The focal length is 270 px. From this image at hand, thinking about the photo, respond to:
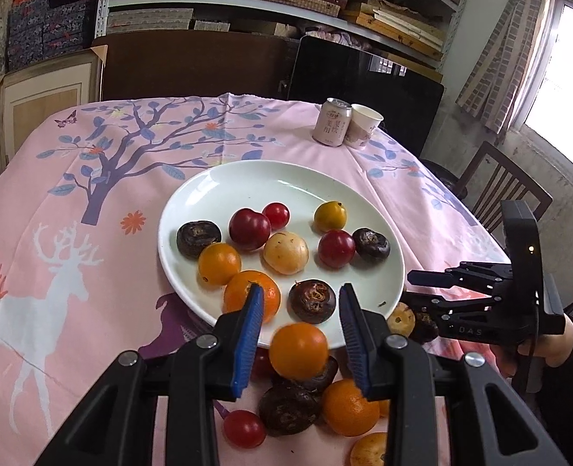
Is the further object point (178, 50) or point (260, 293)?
point (178, 50)

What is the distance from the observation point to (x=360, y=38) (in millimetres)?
1140

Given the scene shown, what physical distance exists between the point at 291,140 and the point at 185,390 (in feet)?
1.612

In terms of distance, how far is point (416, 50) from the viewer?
1.115 m

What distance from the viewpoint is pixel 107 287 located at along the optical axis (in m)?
0.204

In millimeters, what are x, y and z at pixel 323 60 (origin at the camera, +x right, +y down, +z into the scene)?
(159, -780, 1006)

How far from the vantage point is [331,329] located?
220mm

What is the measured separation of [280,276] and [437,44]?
1714mm

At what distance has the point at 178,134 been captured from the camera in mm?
428

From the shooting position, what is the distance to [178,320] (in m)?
0.206

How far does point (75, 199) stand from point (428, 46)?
1728 mm

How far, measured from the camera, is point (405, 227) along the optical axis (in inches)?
14.52

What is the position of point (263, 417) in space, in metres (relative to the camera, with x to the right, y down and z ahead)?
(-0.017, 0.126, 0.150)

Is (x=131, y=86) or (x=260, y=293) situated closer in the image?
(x=260, y=293)

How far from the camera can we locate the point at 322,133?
50.7 cm

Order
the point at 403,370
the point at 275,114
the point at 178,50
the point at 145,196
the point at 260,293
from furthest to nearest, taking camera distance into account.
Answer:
the point at 178,50, the point at 275,114, the point at 145,196, the point at 260,293, the point at 403,370

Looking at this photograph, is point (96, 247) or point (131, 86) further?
point (131, 86)

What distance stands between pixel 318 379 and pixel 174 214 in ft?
0.657

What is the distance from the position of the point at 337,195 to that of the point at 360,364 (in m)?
0.294

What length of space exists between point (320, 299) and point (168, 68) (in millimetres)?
1152

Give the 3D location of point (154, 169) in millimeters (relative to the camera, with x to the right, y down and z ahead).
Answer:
(-187, -87, 331)

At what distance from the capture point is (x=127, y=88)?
0.869 meters

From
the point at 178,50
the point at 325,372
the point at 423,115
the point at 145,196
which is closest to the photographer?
the point at 325,372
